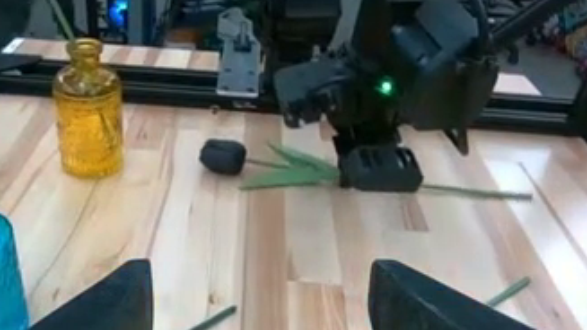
The straight-line distance between the spot at (124, 147) and the near-black tulip at (221, 156) is 11.4 centimetres.
The straight-line distance between the spot at (13, 282) and the spot at (298, 298) is 21.1 centimetres.
The straight-line distance between the spot at (218, 101) and the spot at (404, 83) is 32.5 centimetres.
The straight-line distance between the spot at (435, 144) and the spot at (29, 309) is 48.2 centimetres.
Looking through the camera, the spot at (29, 309) is about 40.1 centimetres away.
Seen from the camera, the near-black tulip at (221, 156) lies at a depth of 58.1 centimetres.
